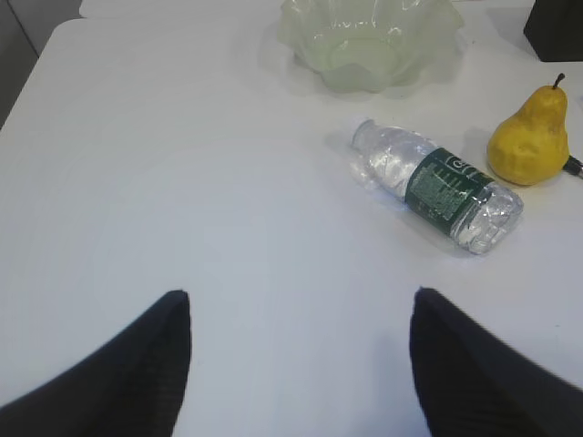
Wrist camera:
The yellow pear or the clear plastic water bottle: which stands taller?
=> The yellow pear.
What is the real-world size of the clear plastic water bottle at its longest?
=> 16.5 centimetres.
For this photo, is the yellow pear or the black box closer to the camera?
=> The yellow pear.
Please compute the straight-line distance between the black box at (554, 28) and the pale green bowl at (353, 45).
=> 23.2 centimetres.
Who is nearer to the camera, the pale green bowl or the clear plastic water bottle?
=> The clear plastic water bottle.
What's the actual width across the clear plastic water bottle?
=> 5.7 centimetres.
